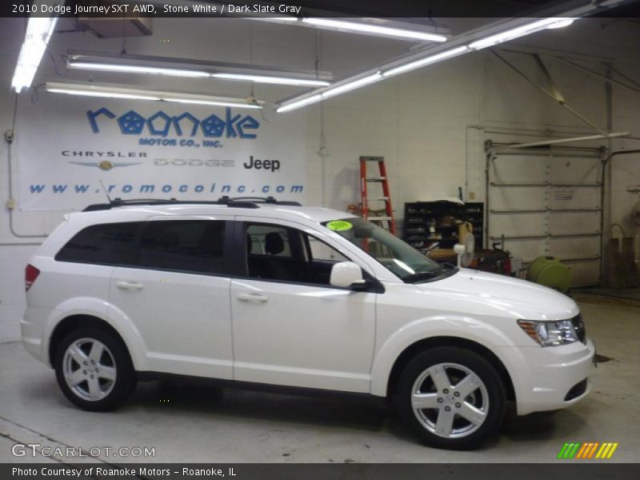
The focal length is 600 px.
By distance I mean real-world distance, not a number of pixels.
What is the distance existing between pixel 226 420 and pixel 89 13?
5180mm

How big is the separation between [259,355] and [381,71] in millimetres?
3601

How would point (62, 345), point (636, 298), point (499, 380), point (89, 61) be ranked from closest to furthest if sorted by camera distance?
1. point (499, 380)
2. point (62, 345)
3. point (89, 61)
4. point (636, 298)

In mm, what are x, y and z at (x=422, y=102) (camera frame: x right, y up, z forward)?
(1807, 2430, 10641)

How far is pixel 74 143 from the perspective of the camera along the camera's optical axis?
26.6 feet

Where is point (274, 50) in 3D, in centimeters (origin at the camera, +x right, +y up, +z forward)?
(-70, 295, 934)

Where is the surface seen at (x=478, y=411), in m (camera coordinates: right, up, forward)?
(1.08, -1.17, 4.10)

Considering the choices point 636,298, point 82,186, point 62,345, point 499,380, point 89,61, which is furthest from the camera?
point 636,298

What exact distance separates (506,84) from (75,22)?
7759 mm

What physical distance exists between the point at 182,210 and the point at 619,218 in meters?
11.2

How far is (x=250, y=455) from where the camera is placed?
4176mm

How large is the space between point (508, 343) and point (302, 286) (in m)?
1.51

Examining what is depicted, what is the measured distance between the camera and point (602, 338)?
7855 mm

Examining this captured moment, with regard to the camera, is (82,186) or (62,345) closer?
(62,345)

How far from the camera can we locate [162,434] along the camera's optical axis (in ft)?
15.0

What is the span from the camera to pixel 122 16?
722cm

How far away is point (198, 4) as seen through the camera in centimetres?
439

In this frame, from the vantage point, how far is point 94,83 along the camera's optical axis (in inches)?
281

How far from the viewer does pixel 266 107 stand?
932cm

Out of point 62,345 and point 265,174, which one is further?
point 265,174

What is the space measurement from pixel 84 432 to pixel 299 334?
1.83 m

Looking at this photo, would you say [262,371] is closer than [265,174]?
Yes

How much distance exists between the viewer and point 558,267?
34.3 feet
